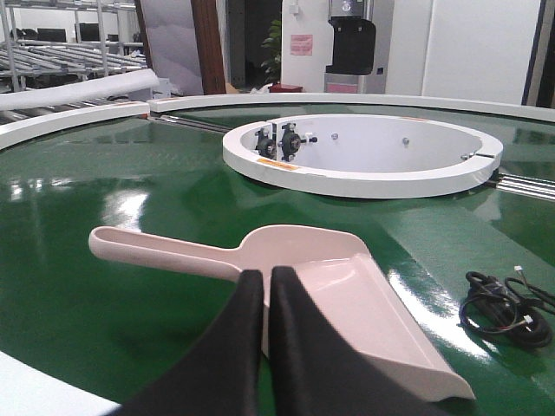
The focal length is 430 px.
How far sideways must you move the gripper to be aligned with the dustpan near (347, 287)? Probably 8.9 cm right.
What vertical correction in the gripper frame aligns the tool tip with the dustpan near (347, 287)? The gripper should go 18.5 cm down.
